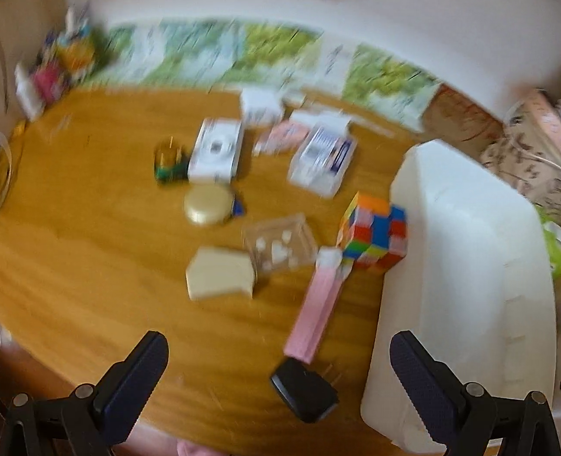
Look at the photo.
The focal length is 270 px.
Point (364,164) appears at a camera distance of 14 in.
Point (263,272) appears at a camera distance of 10 in.
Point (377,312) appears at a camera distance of 10 in.
